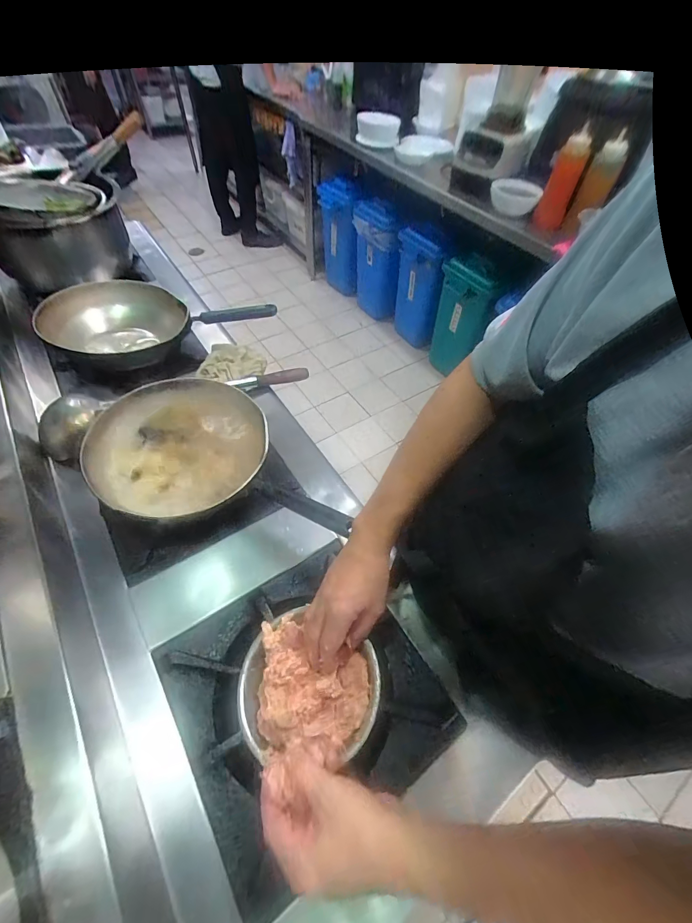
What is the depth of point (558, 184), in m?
1.05
